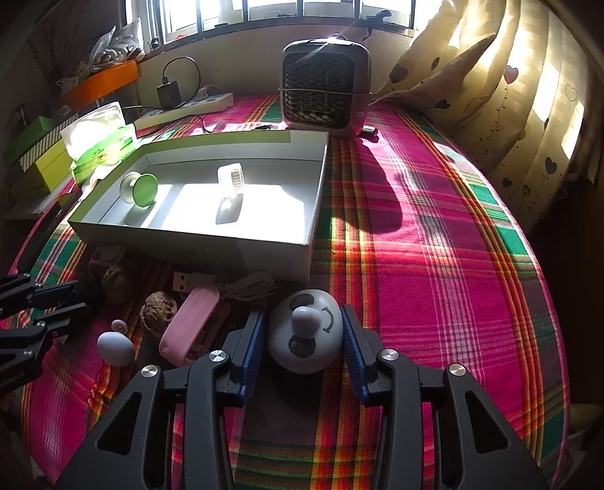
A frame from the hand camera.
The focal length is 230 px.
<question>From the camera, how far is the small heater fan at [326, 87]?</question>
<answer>0.219 m</answer>
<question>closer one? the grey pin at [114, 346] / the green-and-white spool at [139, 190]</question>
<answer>The grey pin</answer>
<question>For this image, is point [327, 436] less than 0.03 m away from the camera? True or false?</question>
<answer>False</answer>
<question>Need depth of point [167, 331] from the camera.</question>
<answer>0.098 m</answer>
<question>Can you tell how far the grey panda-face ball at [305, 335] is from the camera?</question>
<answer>0.098 m</answer>
